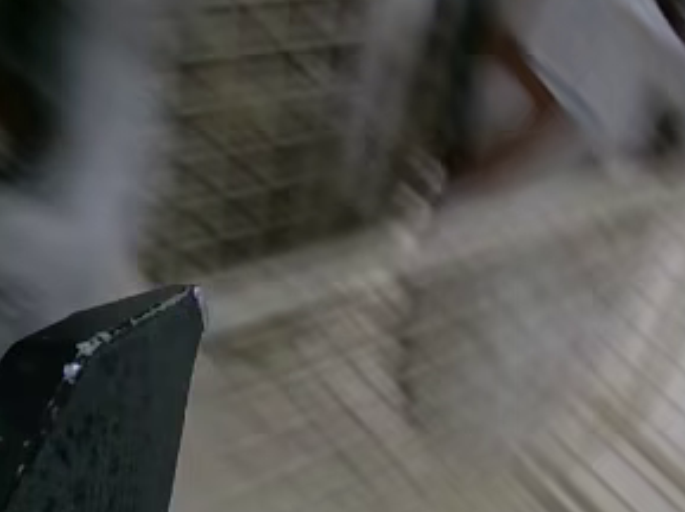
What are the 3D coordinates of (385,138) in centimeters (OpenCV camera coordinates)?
(1.0, -2.5, 19.9)

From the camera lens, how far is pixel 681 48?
0.172 m

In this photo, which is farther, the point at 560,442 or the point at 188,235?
the point at 560,442

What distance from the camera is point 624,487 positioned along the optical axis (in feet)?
0.973

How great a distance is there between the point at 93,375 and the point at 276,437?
21.5 cm

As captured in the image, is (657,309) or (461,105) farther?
(657,309)

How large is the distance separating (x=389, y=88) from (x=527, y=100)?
0.032 meters

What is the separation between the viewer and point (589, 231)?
18.8 cm

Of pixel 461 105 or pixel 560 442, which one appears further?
pixel 560 442

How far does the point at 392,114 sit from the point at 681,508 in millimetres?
179

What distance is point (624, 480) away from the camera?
298 mm

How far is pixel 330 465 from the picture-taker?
0.282 metres

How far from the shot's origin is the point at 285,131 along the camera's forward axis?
207 mm

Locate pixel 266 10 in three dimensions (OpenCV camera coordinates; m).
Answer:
(-0.015, -0.051, 0.196)

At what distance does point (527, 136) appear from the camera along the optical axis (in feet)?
0.581

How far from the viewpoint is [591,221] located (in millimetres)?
186

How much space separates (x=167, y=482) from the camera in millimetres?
94

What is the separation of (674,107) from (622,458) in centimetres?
16.8

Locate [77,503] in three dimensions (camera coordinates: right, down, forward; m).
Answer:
(-0.019, 0.018, 0.071)

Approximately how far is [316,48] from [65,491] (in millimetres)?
142

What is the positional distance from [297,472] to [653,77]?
16.2 cm
